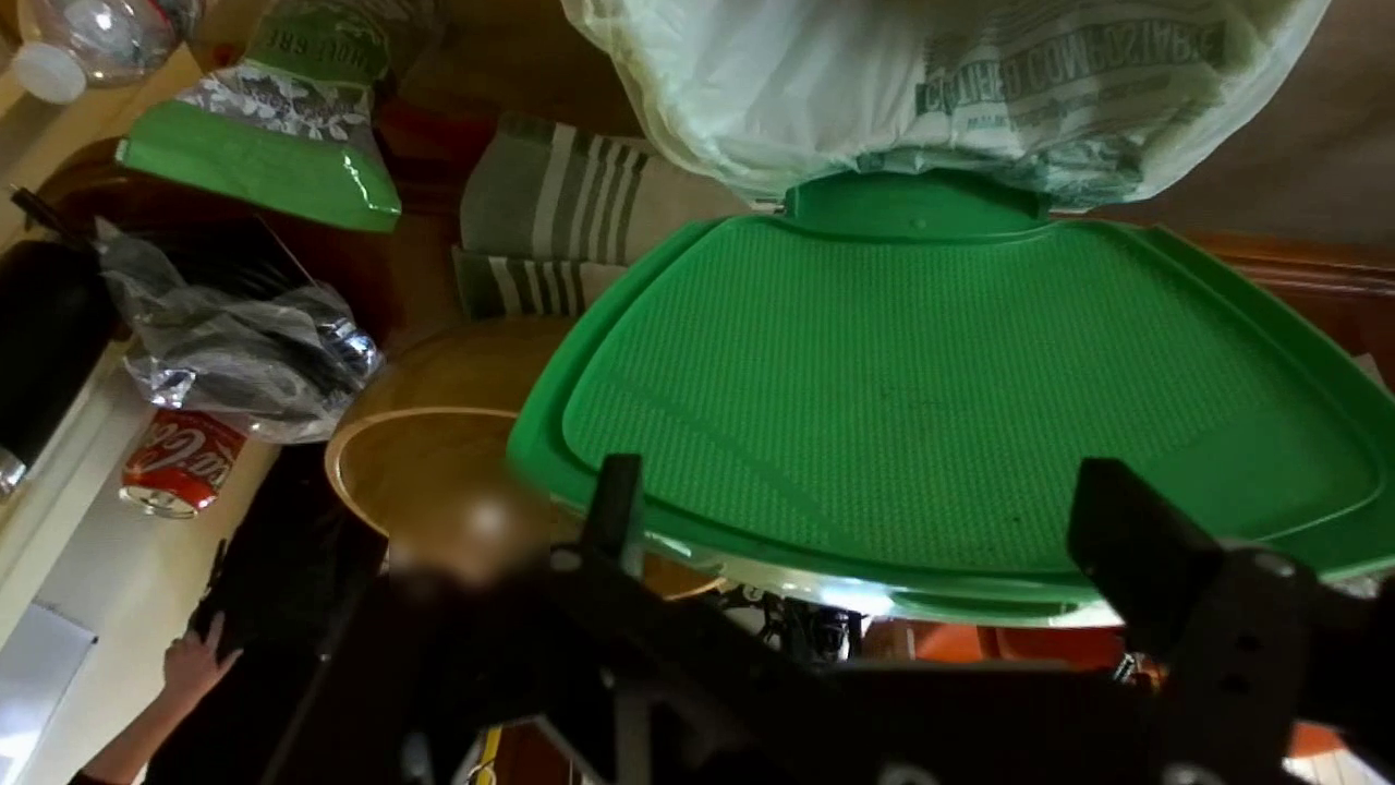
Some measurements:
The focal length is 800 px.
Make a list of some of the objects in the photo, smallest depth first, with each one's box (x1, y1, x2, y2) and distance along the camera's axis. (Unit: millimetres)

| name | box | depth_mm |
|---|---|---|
| green plastic lid | [509, 173, 1395, 619] | 293 |
| clear plastic bag | [562, 0, 1330, 209] | 321 |
| green snack bag | [117, 0, 437, 232] | 426 |
| striped cloth towel | [452, 116, 750, 319] | 478 |
| clear plastic bag | [100, 229, 381, 444] | 521 |
| wooden bowl | [325, 317, 719, 597] | 582 |
| red soda can | [119, 409, 245, 519] | 586 |

